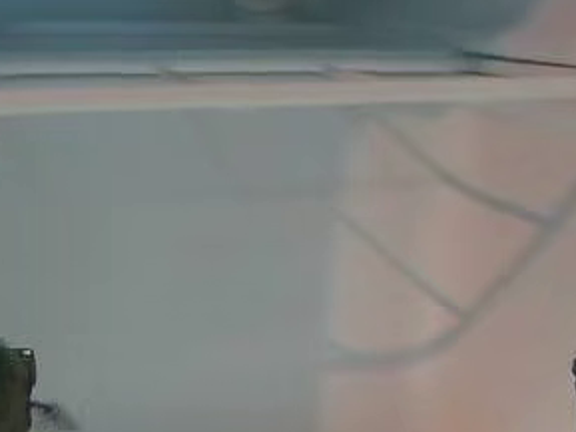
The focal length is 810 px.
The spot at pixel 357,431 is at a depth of 14.5 in.
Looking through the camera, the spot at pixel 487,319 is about 13.6 in away.
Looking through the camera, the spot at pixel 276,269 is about 13.4 in away.
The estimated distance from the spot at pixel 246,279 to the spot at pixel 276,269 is 0.5 in.
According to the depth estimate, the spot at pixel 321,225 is 13.4 in from the camera.
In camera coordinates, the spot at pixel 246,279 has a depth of 13.3 in.
